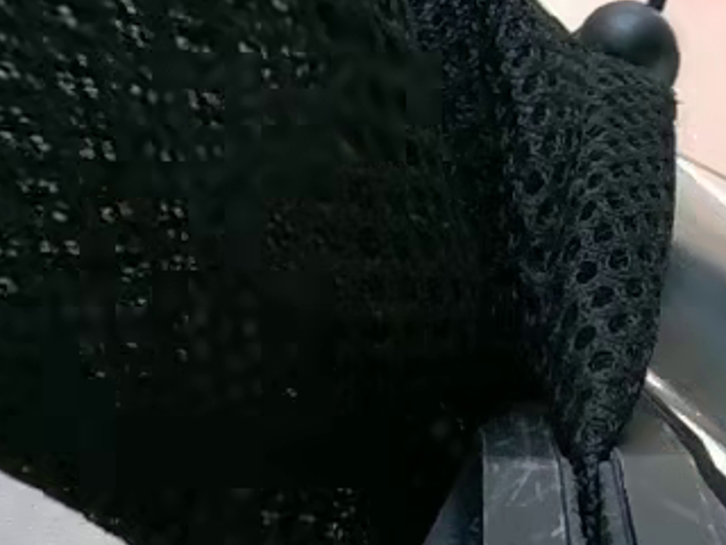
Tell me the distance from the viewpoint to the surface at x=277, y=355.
Estimated at 3.2 in.
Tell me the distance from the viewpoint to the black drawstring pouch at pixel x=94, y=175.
Estimated at 2.8 in.
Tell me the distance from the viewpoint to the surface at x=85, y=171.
Estimated at 2.8 in.
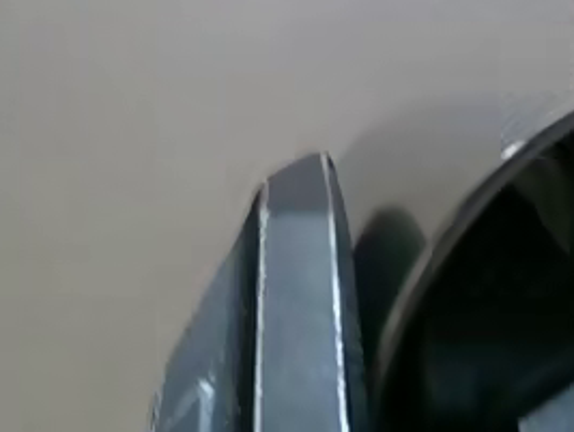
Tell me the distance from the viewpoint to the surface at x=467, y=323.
Estimated at 2.6 in.
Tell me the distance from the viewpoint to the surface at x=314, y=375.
Estimated at 2.4 in.
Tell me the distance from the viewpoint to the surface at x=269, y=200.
Estimated at 3.1 in.
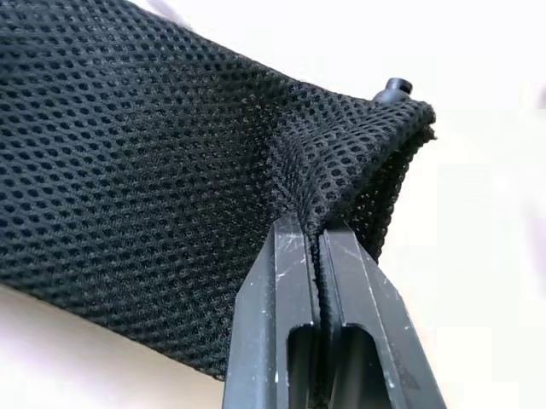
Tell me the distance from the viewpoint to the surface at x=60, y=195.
Estimated at 3.6 in.
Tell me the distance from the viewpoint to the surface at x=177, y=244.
Estimated at 3.7 in.
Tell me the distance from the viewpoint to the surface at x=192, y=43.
Estimated at 4.1 in.
